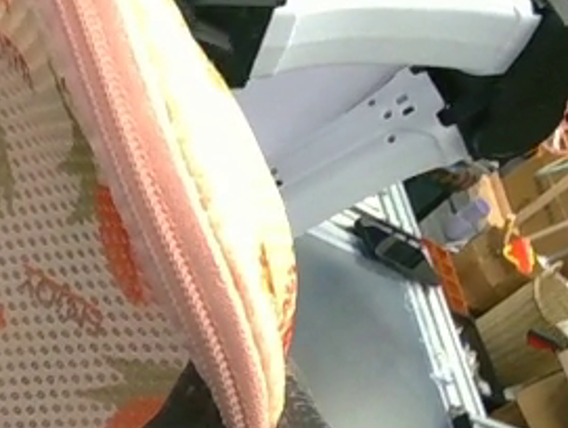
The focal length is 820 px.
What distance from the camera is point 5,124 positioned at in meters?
0.12

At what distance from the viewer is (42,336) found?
0.425ft

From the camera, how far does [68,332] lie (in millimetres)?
127

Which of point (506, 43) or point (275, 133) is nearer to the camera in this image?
point (506, 43)

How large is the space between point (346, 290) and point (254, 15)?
0.63 metres

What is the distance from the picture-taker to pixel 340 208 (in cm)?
60.1

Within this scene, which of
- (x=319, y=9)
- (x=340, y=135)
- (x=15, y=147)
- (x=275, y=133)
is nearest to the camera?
(x=15, y=147)

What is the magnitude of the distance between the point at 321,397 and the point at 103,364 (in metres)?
0.04

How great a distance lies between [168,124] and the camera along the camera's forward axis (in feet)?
0.33

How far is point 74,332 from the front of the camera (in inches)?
4.96

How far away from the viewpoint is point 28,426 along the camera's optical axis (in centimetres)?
13.5

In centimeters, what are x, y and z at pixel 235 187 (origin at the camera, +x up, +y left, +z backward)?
(0.3, 0.7, -11.0)

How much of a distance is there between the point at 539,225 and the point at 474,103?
3281 mm

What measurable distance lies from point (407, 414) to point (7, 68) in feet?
2.78

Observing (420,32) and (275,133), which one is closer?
(420,32)

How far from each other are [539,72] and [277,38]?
186mm

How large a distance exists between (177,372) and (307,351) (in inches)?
29.56

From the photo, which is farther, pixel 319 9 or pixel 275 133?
pixel 275 133

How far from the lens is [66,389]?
0.424ft

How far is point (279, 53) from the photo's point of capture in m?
0.43

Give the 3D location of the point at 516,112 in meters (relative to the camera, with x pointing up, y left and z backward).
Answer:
(0.065, -0.150, -0.537)

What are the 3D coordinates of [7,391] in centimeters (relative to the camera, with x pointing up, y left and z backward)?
(-3.0, 4.7, -13.6)

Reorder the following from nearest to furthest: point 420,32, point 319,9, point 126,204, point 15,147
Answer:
point 126,204 → point 15,147 → point 319,9 → point 420,32
